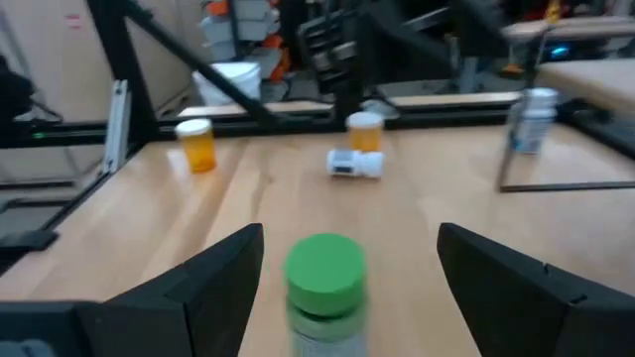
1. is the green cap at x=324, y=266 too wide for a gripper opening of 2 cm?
Yes
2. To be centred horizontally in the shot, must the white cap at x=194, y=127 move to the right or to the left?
Right
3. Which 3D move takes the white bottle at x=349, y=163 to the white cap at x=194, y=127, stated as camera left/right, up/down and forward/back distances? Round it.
21 cm to the left, 5 cm up, 3 cm forward
